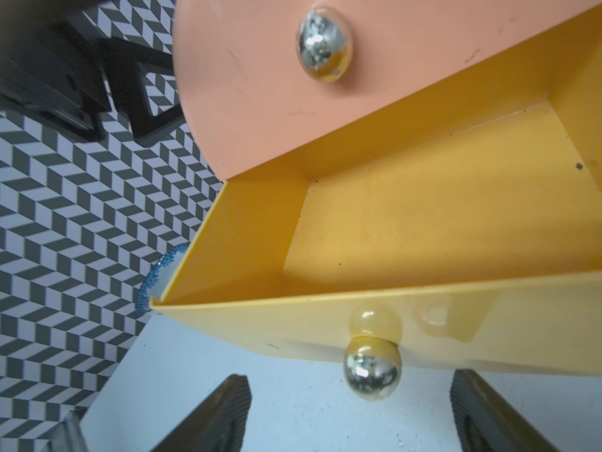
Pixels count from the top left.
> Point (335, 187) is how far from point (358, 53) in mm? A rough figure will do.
129 millimetres
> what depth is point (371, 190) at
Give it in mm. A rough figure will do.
193 millimetres
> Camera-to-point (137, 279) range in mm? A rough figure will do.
554 millimetres
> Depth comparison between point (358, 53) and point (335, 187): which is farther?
point (335, 187)
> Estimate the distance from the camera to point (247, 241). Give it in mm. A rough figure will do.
185 millimetres
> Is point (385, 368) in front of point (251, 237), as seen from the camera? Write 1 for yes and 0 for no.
1
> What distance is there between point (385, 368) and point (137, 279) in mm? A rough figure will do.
592 millimetres
